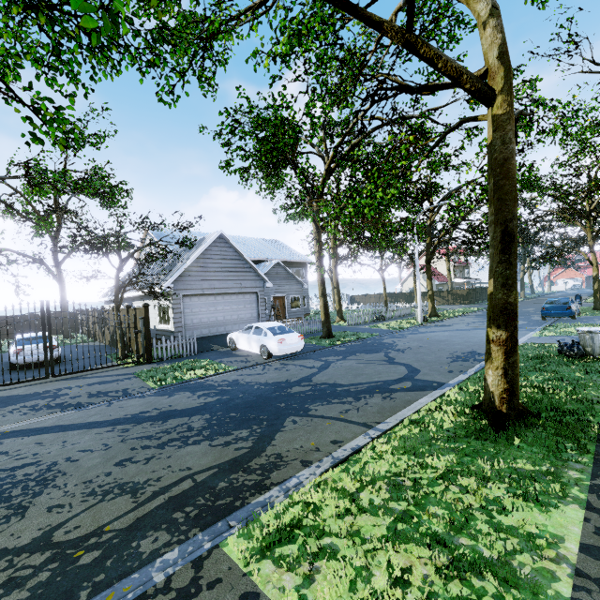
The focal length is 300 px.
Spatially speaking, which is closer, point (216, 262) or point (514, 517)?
point (514, 517)

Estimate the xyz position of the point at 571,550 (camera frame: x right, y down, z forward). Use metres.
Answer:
(2.55, 2.36, 2.82)

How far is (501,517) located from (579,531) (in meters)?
0.67

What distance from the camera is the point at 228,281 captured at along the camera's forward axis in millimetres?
18219

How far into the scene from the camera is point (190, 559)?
3154mm

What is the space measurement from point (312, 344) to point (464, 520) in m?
12.8

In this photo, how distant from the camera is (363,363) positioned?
36.9 ft

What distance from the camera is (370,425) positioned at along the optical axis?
606 cm

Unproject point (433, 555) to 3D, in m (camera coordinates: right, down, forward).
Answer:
(1.26, 2.41, 2.83)

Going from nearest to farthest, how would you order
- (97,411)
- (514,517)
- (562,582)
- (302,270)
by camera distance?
(562,582)
(514,517)
(97,411)
(302,270)

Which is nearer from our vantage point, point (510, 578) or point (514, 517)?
point (510, 578)

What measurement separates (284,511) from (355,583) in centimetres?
123

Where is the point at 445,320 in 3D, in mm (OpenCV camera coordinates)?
(11921, 1648, 24531)

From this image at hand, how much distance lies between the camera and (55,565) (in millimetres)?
3158

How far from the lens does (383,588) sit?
261cm

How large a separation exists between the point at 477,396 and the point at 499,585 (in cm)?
495

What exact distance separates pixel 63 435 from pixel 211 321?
440 inches

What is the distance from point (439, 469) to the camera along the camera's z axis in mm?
4301

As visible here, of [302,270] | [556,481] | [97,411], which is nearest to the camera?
[556,481]

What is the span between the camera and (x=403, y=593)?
2529 mm

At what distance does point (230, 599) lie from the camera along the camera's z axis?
104 inches

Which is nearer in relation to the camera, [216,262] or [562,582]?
[562,582]

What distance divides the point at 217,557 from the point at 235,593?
53 centimetres
